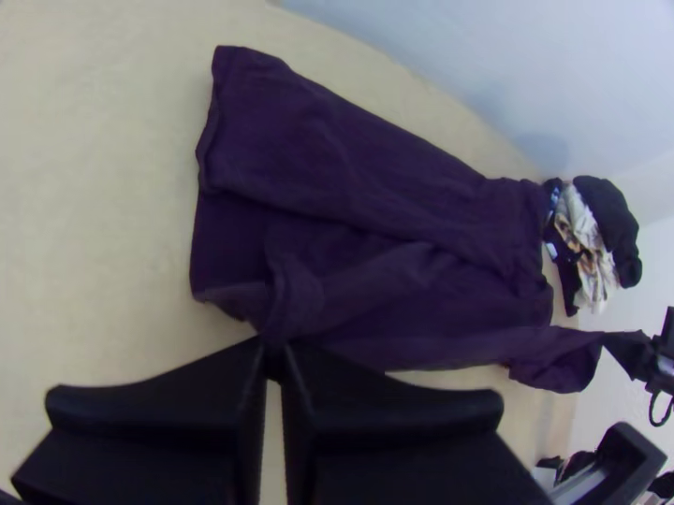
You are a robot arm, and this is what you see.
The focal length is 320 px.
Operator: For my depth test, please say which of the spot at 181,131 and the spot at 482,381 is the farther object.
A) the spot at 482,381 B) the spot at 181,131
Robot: A
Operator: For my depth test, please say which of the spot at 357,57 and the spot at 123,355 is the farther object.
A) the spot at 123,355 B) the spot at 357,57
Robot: B
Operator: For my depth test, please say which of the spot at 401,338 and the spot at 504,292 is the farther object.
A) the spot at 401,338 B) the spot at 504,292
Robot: B
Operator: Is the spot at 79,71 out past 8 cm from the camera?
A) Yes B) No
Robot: A
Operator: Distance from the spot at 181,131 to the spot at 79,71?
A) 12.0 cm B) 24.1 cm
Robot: A
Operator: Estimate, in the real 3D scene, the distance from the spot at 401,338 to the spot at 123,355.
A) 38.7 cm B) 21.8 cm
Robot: B
